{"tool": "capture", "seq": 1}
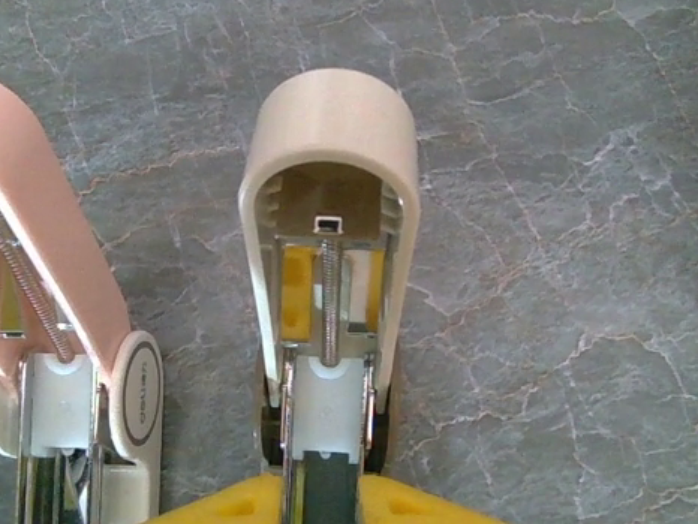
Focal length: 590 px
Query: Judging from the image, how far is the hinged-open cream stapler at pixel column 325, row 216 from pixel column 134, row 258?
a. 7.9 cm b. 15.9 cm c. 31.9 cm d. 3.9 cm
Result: a
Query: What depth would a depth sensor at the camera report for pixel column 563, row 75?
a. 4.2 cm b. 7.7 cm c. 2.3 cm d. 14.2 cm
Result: d
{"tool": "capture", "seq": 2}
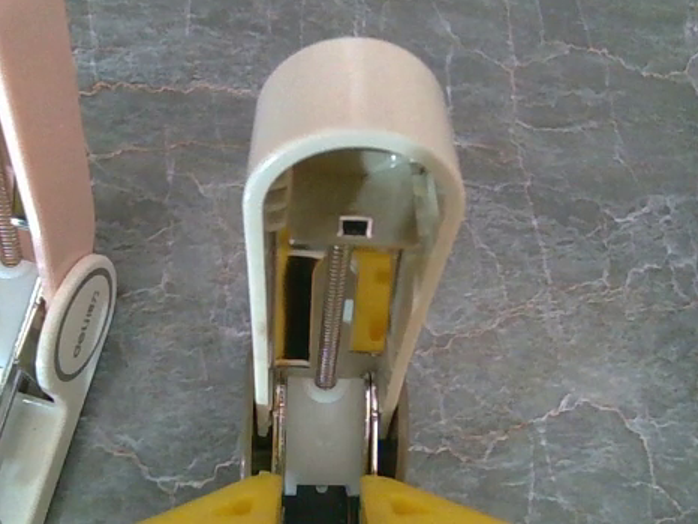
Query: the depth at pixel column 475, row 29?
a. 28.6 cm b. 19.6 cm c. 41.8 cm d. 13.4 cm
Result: d
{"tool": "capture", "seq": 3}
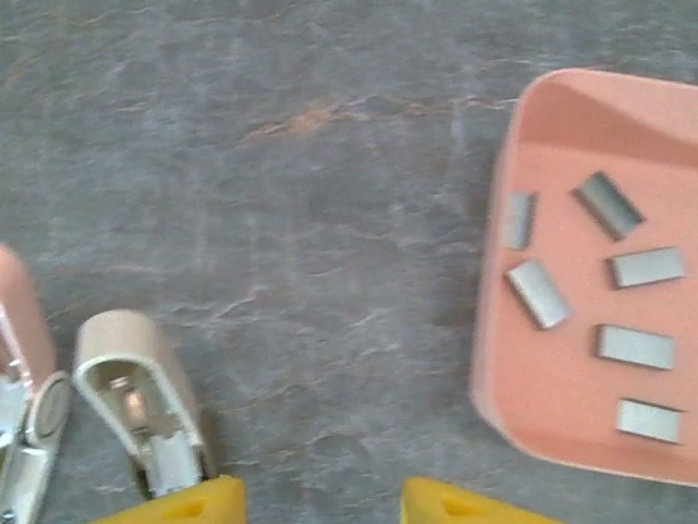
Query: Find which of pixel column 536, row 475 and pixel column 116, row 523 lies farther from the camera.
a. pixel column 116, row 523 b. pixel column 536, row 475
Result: b
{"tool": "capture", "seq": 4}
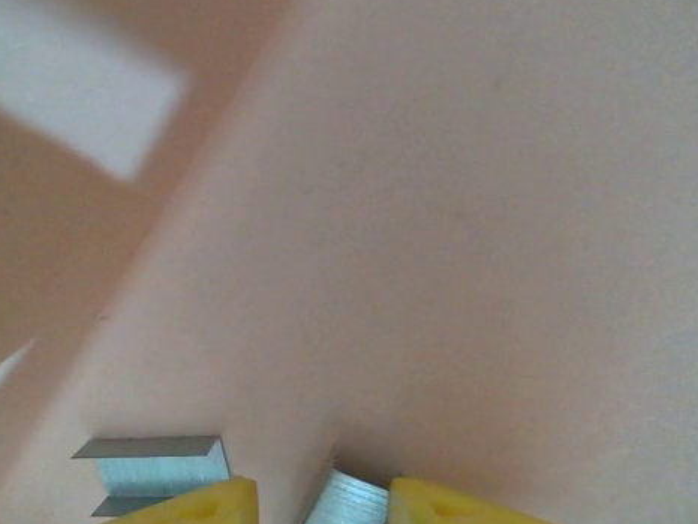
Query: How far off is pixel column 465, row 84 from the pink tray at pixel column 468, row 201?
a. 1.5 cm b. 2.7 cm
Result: a
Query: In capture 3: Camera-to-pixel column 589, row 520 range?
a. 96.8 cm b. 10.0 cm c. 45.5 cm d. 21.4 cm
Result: d
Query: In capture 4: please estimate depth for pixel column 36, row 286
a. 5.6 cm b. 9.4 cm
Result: b
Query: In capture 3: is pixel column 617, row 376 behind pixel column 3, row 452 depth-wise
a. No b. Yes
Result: b
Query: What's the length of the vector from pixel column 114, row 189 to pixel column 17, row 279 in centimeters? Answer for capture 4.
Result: 2.6 cm
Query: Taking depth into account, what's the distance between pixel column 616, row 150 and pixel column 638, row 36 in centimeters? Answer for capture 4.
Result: 1.3 cm
